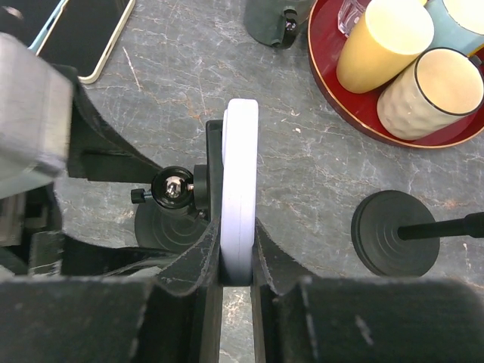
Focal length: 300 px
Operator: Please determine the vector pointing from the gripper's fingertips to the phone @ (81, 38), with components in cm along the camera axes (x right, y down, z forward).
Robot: -20.0, -20.3, 22.1
